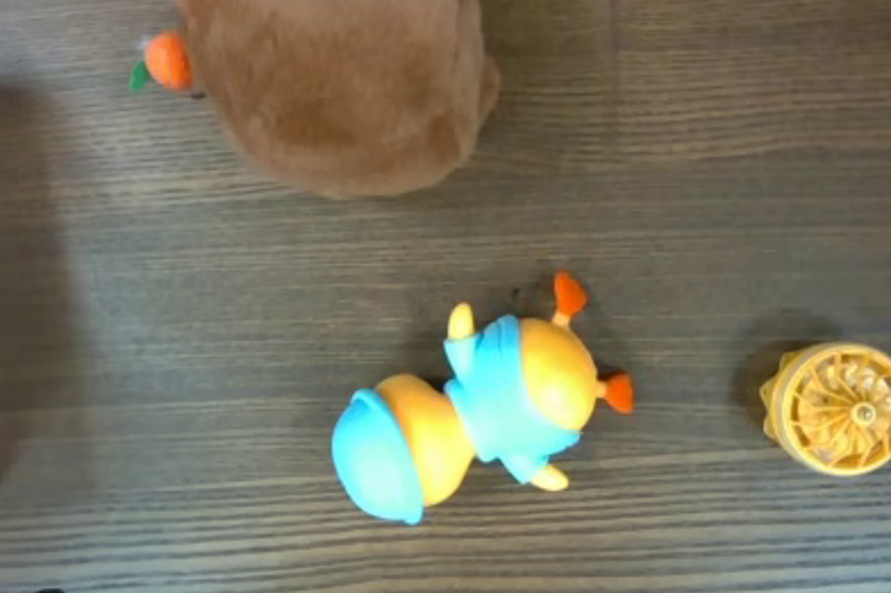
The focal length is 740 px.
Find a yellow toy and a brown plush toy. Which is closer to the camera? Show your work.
Yellow toy: pixel (835, 394), depth: about 27.7 cm
Brown plush toy: pixel (346, 73), depth: about 21.6 cm
Comparison: 21.6 < 27.7
Answer: brown plush toy
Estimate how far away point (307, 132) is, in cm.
22.5
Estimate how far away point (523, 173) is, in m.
0.301
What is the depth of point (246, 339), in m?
0.309
